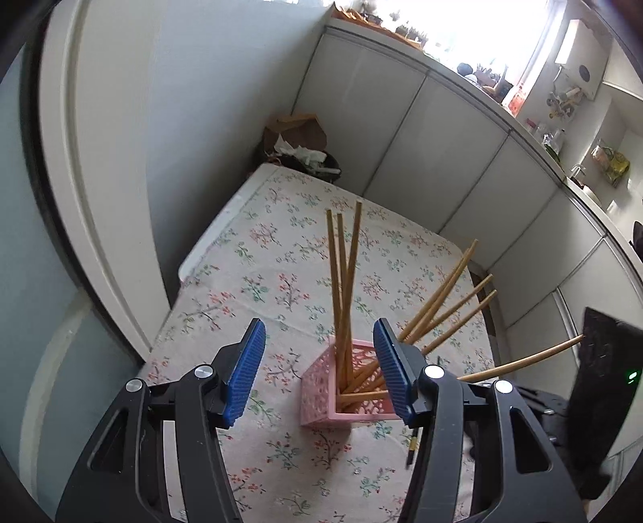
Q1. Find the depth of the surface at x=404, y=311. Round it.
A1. From the look of it, the surface at x=404, y=311 is 0.41 m from the camera.

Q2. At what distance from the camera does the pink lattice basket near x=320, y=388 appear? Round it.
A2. The estimated depth of the pink lattice basket near x=320, y=388 from the camera is 0.21 m.

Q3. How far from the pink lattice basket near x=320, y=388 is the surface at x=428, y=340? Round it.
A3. In the real scene, the surface at x=428, y=340 and the pink lattice basket near x=320, y=388 are separated by 0.26 m, point to point.

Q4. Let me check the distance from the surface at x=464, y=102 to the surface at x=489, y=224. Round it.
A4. The segment joining the surface at x=464, y=102 and the surface at x=489, y=224 has a length of 0.58 m.

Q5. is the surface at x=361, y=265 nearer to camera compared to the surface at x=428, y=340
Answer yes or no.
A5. No.

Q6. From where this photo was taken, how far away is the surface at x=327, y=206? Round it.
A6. From where the picture was taken, the surface at x=327, y=206 is about 0.52 m away.

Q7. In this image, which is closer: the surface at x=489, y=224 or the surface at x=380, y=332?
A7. Of the surface at x=489, y=224 and the surface at x=380, y=332, the one in front from the camera's view is the surface at x=380, y=332.

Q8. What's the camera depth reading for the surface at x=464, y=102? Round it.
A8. In camera coordinates, the surface at x=464, y=102 has a depth of 0.66 m.

